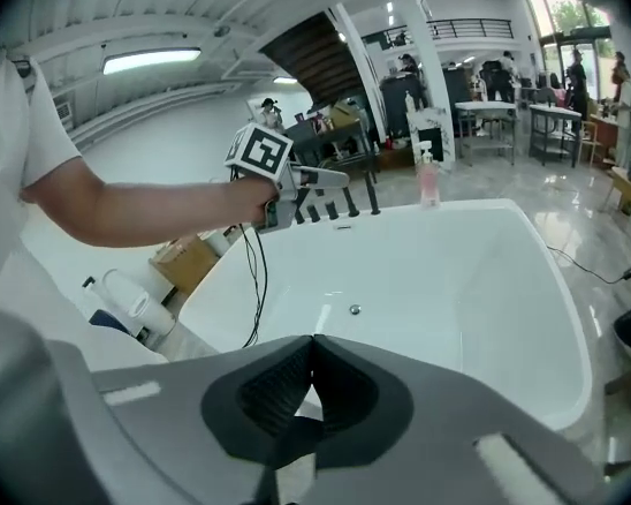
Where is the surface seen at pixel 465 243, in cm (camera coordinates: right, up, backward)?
(61.1, 3.5, -57.7)

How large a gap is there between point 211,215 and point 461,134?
10.296 feet

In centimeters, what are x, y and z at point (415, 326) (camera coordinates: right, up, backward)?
(47.9, -35.8, -73.3)

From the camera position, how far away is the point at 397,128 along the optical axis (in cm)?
213.2

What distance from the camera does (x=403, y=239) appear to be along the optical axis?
707 millimetres

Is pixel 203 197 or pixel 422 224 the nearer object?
pixel 203 197

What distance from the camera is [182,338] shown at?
146.0cm

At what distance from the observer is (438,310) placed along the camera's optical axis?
72.5cm

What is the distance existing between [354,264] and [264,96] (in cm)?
519.9

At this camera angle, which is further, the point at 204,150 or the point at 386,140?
the point at 204,150

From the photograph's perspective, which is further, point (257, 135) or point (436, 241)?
point (436, 241)

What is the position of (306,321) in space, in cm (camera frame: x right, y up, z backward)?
(-5.2, -40.9, -99.6)

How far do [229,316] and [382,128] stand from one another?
304.0 cm

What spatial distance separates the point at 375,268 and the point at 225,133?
393.1 centimetres

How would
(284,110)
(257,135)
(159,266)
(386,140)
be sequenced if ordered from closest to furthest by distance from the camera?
1. (257,135)
2. (159,266)
3. (386,140)
4. (284,110)

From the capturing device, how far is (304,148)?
7.342 ft

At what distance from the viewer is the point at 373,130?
8.493 feet

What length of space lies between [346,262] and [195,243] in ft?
6.150

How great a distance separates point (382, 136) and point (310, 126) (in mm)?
1180

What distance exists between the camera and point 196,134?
242.1cm

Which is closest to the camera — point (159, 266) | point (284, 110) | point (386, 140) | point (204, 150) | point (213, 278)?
point (213, 278)

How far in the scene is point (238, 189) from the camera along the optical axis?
228mm

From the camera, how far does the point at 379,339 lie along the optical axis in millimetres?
767
